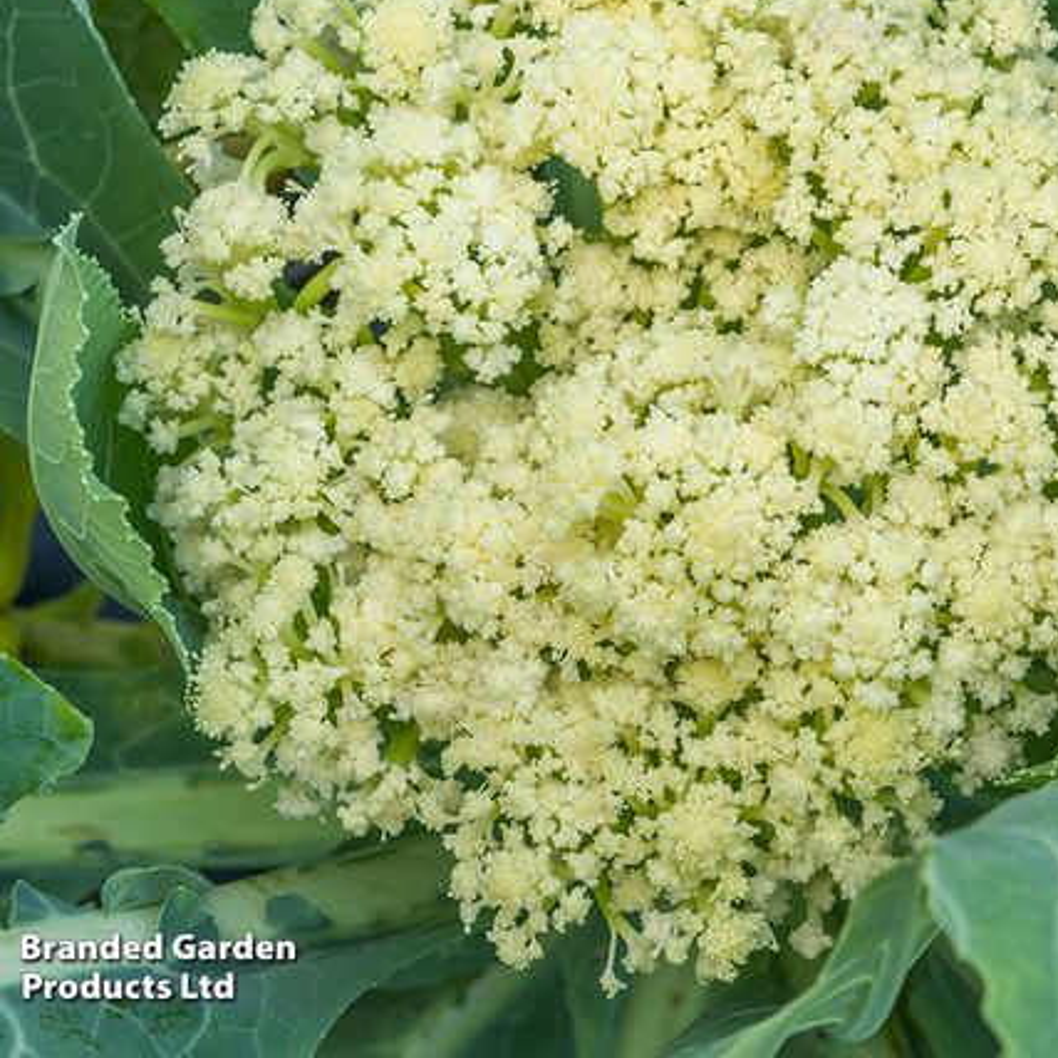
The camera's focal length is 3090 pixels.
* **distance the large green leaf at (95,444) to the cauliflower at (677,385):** 10 centimeters
